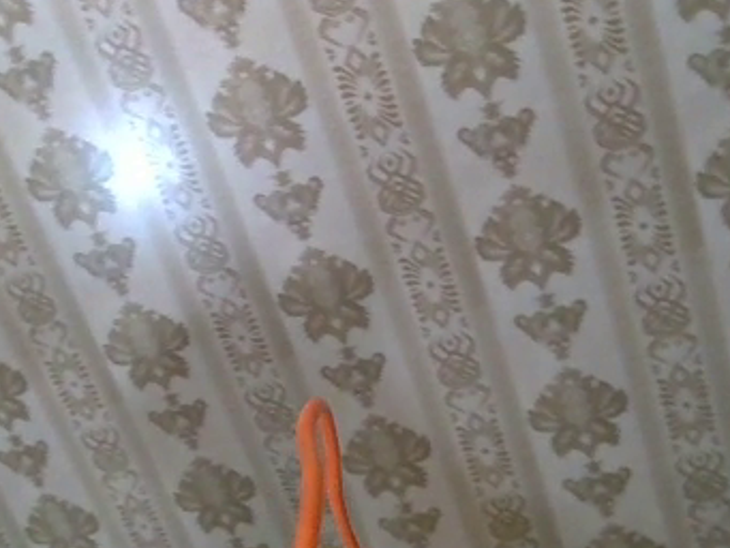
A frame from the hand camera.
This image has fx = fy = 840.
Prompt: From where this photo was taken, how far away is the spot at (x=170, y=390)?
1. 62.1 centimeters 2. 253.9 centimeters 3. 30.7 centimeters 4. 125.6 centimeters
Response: 1. 62.1 centimeters

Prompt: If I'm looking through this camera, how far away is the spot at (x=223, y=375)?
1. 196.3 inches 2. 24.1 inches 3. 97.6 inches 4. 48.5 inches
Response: 2. 24.1 inches

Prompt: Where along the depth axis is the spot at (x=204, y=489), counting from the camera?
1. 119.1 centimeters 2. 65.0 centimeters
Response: 2. 65.0 centimeters

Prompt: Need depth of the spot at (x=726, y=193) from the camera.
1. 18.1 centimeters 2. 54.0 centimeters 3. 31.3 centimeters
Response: 2. 54.0 centimeters

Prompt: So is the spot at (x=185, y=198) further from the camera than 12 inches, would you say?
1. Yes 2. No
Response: 1. Yes

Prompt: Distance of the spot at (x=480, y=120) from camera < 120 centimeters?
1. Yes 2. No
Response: 1. Yes

